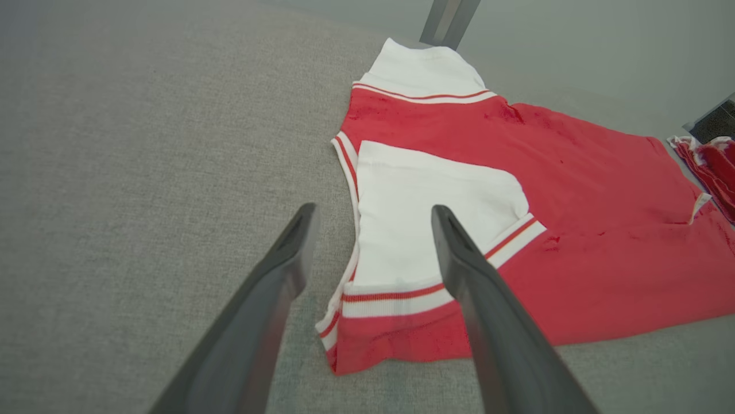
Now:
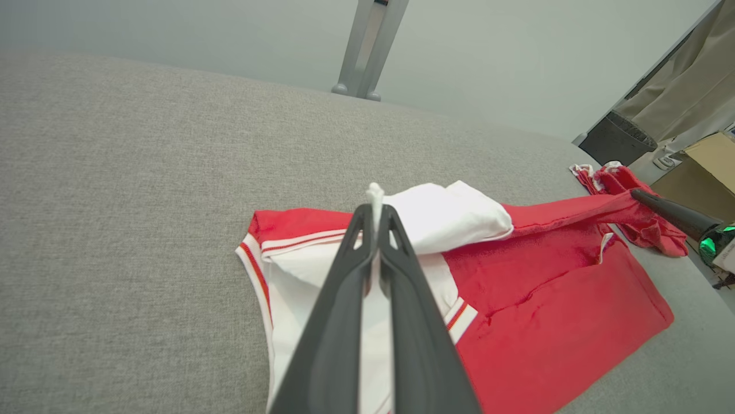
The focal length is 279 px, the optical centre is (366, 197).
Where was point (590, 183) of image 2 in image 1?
[690, 156]
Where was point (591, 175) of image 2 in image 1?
[693, 148]
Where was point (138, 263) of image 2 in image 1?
[258, 135]
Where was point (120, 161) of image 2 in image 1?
[244, 66]
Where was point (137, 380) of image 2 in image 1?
[254, 212]
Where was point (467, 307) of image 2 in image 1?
[536, 222]
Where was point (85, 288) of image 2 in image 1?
[220, 145]
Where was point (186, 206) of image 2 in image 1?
[293, 103]
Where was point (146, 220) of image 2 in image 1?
[264, 108]
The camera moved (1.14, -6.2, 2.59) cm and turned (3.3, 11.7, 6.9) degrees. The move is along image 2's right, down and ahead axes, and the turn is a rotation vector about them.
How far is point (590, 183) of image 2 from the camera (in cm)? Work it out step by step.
Match in image 1: (690, 156)
Lens distortion: too large to triangulate
Depth ≈ 43.4 cm
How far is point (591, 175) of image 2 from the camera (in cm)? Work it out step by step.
Match in image 1: (693, 148)
Lens distortion: too large to triangulate
Depth ≈ 44.1 cm
